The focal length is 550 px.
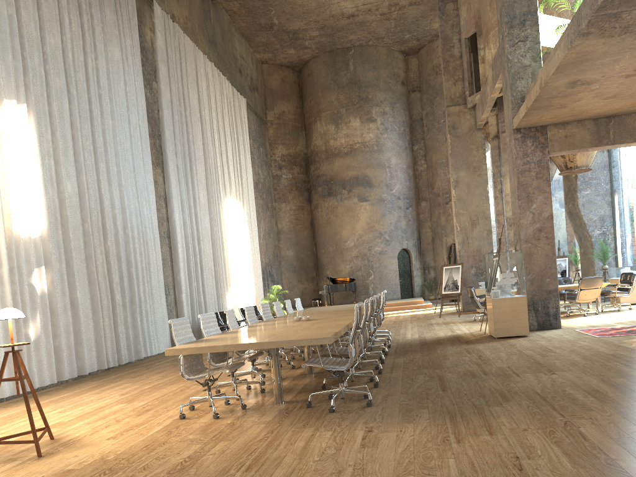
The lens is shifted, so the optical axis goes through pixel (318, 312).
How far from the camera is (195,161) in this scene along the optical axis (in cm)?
1538

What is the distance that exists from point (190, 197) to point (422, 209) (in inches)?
547

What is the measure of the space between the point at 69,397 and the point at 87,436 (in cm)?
274

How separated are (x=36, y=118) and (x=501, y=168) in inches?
554

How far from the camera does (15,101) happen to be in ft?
27.1

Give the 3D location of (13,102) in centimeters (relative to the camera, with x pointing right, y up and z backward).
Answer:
(-459, 316, -822)

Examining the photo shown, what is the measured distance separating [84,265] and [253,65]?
54.9 ft

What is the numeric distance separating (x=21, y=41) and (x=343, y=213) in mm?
16915

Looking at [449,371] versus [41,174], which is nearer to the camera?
[449,371]

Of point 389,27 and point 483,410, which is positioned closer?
point 483,410

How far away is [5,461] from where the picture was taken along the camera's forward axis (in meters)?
4.57

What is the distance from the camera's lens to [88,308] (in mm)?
9679

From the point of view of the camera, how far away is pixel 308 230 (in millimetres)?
26093

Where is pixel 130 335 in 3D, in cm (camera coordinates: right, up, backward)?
(-378, -46, -1099)

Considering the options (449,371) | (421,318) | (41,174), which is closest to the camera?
(449,371)

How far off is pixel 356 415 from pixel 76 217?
22.9 ft

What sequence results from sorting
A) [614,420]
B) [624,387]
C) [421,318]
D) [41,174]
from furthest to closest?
[421,318] → [41,174] → [624,387] → [614,420]

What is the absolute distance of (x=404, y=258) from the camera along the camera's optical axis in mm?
24899

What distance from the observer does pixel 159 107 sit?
13583 millimetres

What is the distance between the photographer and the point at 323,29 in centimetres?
2204

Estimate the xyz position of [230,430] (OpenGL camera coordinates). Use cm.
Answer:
(-79, -107, -494)

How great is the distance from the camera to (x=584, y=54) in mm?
6963

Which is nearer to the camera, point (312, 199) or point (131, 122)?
point (131, 122)
